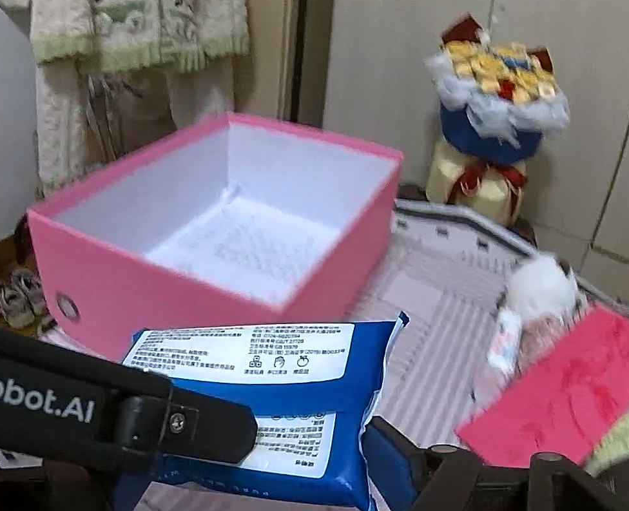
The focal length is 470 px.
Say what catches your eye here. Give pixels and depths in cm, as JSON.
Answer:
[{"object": "pack", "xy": [280, 388], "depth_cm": 14.9}, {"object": "flower bouquet", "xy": [493, 117], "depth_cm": 73.5}]

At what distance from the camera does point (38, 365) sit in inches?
2.54

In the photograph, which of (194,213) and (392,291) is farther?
(194,213)

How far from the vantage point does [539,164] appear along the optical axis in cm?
99.3

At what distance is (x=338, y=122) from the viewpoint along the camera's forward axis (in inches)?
44.95

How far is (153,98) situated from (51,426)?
148.8 cm

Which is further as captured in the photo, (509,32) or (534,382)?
(509,32)

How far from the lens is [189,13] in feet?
3.445

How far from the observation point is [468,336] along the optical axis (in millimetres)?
419

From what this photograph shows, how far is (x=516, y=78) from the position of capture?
0.733 metres

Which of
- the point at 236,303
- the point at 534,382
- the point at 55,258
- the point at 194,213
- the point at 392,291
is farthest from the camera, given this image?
the point at 194,213

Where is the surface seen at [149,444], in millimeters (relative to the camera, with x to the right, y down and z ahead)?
(-29, 33, 76)

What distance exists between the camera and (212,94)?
4.181 ft

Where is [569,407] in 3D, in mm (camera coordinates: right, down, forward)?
(184, 100, 295)

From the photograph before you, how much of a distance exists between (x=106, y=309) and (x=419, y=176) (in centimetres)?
93.4

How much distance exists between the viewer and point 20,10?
119.2 centimetres

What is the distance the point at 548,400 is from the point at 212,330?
25.7 centimetres

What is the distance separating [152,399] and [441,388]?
1.051 feet
